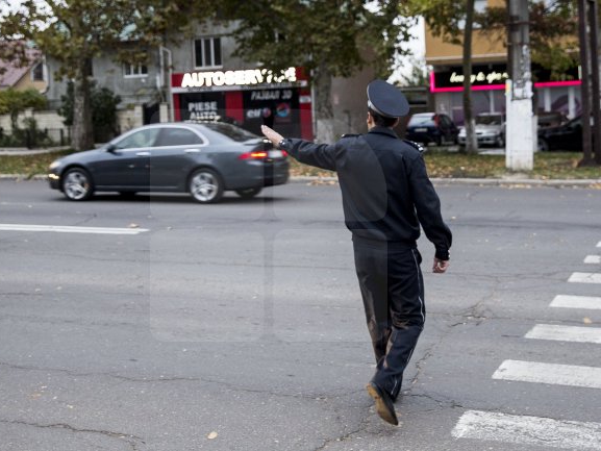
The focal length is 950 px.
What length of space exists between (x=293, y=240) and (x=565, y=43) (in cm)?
2952

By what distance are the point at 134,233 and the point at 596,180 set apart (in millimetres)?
11563

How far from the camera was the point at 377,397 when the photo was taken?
5600 millimetres

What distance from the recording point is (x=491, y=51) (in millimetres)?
42492

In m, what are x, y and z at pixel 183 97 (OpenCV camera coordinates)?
(-6.22, -6.84, 50.73)

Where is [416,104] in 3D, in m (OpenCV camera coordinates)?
(5.92, -6.19, 49.10)

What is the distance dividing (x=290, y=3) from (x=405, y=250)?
24087mm

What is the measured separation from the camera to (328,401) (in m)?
6.12

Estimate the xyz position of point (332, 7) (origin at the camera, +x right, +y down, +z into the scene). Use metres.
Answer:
(0.97, -6.57, 28.85)

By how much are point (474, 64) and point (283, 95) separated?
32.0 ft

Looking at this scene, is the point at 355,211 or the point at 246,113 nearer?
the point at 355,211

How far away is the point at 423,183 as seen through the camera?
5617mm

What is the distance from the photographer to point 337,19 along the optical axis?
2869 cm

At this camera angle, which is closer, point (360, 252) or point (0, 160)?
point (360, 252)

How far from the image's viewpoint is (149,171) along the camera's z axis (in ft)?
58.4

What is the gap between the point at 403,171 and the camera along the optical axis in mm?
5641

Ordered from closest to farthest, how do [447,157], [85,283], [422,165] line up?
[422,165]
[85,283]
[447,157]

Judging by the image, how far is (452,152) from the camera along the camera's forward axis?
31638 mm

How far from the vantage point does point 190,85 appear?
5027 centimetres

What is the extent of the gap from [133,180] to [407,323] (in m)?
12.8

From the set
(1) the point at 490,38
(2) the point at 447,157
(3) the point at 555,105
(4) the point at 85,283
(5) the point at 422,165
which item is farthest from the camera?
(3) the point at 555,105

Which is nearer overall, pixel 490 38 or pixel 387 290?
pixel 387 290

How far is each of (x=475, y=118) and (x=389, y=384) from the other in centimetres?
3398
